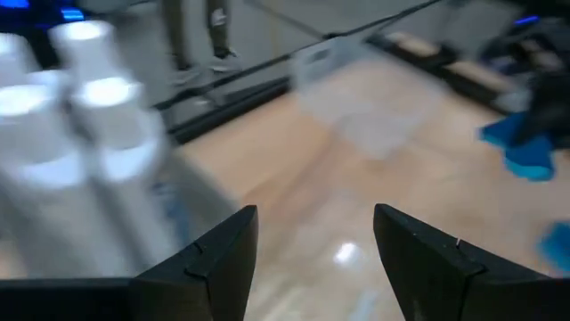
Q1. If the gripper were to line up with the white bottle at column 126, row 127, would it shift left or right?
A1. Left

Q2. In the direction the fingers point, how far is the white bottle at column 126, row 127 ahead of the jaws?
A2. 0.052 m

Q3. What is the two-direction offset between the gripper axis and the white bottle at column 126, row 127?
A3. 0.096 m to the left / 0.021 m up

